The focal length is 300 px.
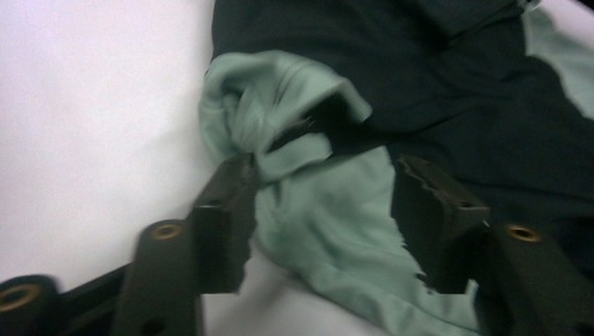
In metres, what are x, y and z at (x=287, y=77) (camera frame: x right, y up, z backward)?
(-0.003, 0.036, -0.120)

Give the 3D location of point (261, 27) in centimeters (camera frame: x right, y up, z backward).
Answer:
(-2.1, 8.4, -18.1)

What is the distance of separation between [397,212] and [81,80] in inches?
6.73

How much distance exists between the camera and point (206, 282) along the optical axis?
0.073 meters

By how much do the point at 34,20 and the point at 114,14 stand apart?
4.1 cm

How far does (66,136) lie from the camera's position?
0.142 metres

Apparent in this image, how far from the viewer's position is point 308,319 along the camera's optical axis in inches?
4.99

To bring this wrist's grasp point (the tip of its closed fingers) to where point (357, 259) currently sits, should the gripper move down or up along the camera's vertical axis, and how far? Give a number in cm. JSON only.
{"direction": "down", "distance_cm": 3.3}

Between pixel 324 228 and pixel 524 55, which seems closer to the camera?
pixel 324 228

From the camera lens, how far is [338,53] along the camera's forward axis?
200 mm

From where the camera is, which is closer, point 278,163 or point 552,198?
point 278,163

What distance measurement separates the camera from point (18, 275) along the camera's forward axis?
0.361 ft

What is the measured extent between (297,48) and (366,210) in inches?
4.26

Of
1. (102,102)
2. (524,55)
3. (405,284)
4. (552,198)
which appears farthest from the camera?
(524,55)

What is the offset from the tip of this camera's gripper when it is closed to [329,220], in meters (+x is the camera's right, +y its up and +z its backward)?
(0.005, -0.018, -0.029)

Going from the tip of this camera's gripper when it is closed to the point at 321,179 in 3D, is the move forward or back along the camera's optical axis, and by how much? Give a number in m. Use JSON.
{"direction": "forward", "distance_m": 0.036}

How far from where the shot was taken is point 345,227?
142 mm

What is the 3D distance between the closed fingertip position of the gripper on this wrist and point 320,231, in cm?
3.1

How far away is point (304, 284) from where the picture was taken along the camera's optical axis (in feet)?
0.394

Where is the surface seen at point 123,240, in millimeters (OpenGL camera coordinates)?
(-71, -30, -124)

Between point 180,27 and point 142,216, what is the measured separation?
0.135 metres

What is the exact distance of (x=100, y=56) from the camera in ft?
0.565

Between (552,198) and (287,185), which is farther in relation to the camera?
(552,198)

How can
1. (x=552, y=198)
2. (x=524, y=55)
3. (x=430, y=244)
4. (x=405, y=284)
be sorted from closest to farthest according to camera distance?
(x=430, y=244) → (x=405, y=284) → (x=552, y=198) → (x=524, y=55)

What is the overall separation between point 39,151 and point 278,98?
111mm

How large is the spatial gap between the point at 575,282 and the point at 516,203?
0.156 metres

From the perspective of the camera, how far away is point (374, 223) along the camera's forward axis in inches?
5.58
